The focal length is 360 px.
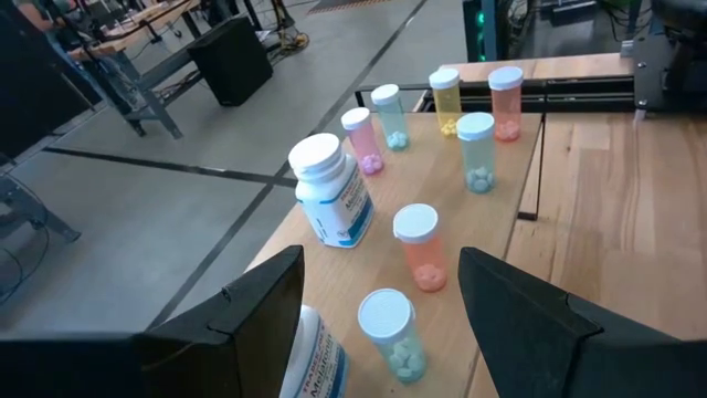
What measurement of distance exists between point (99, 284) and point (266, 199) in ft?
3.341

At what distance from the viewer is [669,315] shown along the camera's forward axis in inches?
12.47

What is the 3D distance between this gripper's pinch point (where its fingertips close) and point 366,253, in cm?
17.1

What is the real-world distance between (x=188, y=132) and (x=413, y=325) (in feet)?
10.895

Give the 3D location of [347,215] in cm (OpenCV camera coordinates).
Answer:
(-0.6, 1.0, 26.9)

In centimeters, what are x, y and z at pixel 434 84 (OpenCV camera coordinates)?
(7.2, -10.6, 32.4)

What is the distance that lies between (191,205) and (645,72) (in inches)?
89.87

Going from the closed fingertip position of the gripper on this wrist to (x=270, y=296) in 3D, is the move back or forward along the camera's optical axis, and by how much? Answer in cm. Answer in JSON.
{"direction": "back", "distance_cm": 3.6}

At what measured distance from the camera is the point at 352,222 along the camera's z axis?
277 mm

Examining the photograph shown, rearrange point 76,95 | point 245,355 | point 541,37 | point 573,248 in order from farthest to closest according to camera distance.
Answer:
point 76,95, point 541,37, point 573,248, point 245,355

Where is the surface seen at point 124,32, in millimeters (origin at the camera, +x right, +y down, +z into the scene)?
(-1780, -1300, 2719)

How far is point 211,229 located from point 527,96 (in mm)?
1829

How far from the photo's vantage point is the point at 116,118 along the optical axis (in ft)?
12.857

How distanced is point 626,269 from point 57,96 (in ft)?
16.625

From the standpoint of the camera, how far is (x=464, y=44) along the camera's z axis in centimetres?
267.0

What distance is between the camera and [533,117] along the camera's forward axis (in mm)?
338

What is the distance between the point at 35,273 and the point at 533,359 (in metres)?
2.978

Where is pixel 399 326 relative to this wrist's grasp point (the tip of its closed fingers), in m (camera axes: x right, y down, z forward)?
(0.010, 0.039, 0.056)

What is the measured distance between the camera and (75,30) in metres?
2.819

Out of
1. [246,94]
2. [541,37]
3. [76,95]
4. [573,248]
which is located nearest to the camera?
[573,248]

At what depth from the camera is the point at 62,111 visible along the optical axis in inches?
152.40

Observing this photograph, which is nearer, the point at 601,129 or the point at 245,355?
the point at 245,355

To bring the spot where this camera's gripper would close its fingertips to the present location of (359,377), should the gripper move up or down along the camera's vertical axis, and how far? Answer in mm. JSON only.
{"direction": "down", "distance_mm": 86}

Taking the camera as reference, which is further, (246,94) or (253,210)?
(246,94)

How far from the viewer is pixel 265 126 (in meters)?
2.730

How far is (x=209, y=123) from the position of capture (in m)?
3.089
